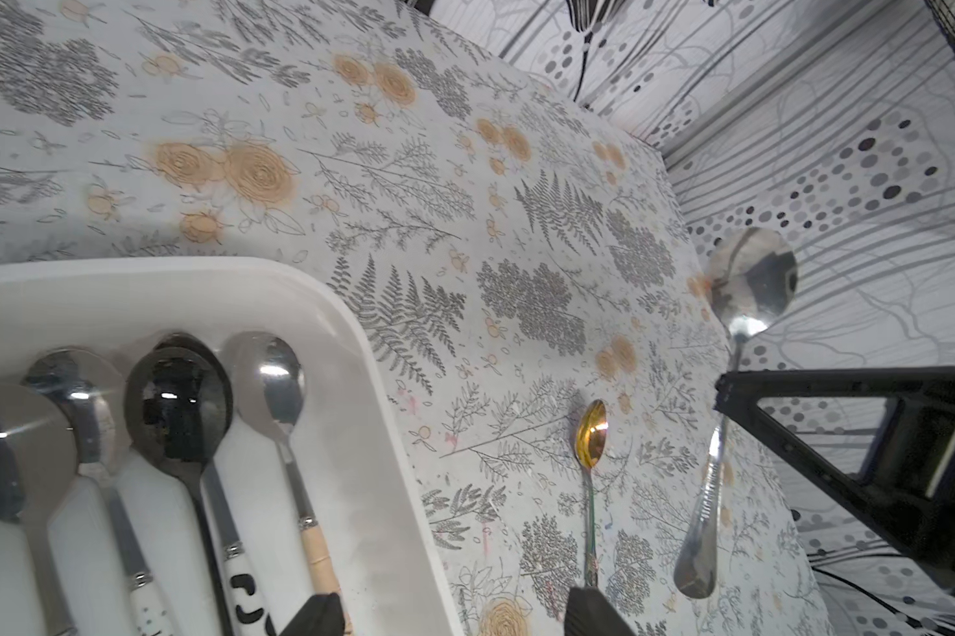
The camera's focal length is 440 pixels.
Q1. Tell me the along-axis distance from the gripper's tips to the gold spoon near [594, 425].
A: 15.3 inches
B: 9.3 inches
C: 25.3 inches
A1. B: 9.3 inches

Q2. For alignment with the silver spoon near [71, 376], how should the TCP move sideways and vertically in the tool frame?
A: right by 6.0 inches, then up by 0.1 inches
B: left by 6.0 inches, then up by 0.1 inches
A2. B: left by 6.0 inches, then up by 0.1 inches

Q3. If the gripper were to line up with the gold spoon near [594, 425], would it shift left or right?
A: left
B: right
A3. B: right

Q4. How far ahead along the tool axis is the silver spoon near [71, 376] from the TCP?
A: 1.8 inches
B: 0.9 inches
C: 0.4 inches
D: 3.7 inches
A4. D: 3.7 inches

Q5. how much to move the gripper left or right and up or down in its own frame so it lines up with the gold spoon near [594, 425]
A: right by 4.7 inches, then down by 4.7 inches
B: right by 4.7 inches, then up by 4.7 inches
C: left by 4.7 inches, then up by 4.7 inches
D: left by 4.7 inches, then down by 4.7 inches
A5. A: right by 4.7 inches, then down by 4.7 inches

